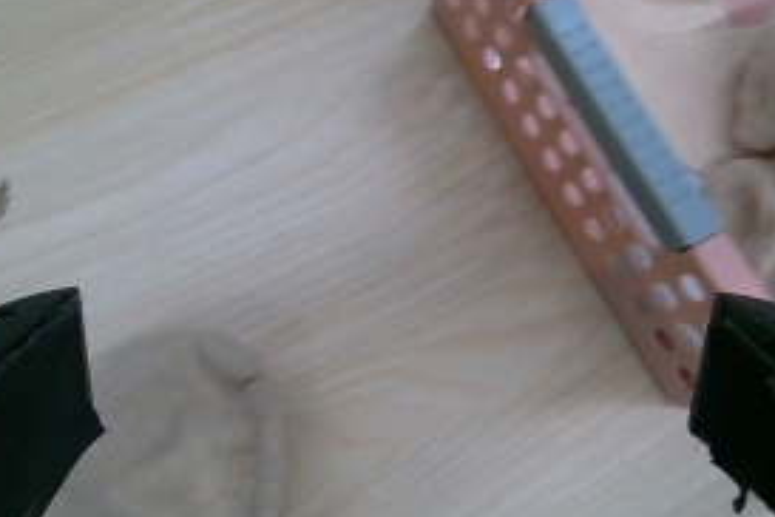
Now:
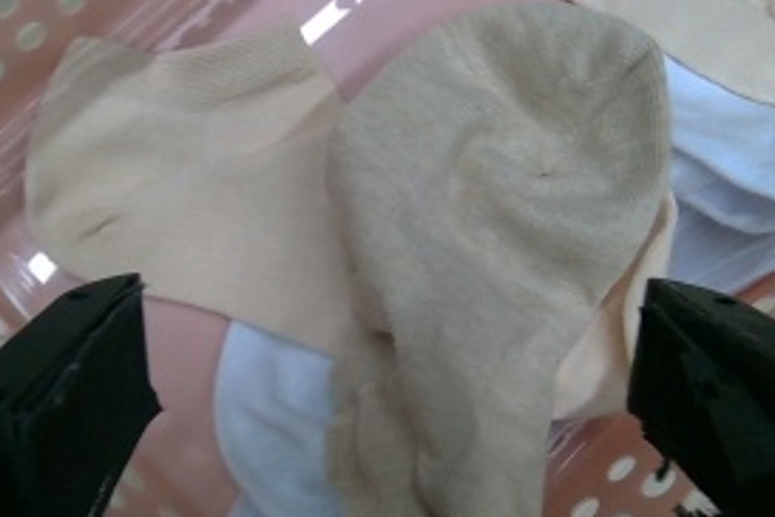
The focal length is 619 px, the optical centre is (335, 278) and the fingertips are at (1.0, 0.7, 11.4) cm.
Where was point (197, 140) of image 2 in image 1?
[631, 16]
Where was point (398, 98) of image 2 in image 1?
out of view
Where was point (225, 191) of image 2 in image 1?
[644, 53]
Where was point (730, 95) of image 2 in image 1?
out of view
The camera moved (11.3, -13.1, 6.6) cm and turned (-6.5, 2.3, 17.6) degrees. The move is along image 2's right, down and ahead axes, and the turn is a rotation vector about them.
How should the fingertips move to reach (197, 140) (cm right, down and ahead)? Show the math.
Match in image 1: (631, 16)
Lens distortion: small
Corrected for the turn = (631, 16) rotated by (6.5, -2.3, -17.6) degrees = (512, -145)
Shift in x = 512 − 197 = 315 px
Pixels from centre = 512 − 335 = 177 px
Depth = (focal length × move right − pixels from centre × move ahead) ÷ shift = (619 × 11.3 − 177 × 6.6) ÷ 315 = (6994.7 − 1168.2) ÷ 315 = 5826.5 ÷ 315 = 18.5 cm
Right of the camera = (x − centre x) × depth ÷ focal length = (197 − 335) × 18.5 ÷ 619 = -4.1 cm
Down from the camera = (y − centre y) × depth ÷ focal length = (140 − 278) × 18.5 ÷ 619 = -4.1 cm
From the fingertips = (right, down, depth) − fingertips = (-4.1, -4.1, 18.5) − (1.0, 0.7, 11.4) = (-5.1, -4.8, 7.1) cm
Is that point where the fingertips would close? no
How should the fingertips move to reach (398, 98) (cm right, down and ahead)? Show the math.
Match in image 1: out of view, so can't triangulate
Depth ≈ 15.3 cm
Right of the camera = (x − centre x) × depth ÷ focal length = (398 − 335) × 15.3 ÷ 619 = 1.6 cm
Down from the camera = (y − centre y) × depth ÷ focal length = (98 − 278) × 15.3 ÷ 619 = -4.4 cm
From the fingertips = (right, down, depth) − fingertips = (1.6, -4.4, 15.3) − (1.0, 0.7, 11.4) = (0.6, -5.1, 3.9) cm
Is that point where the fingertips would close? no
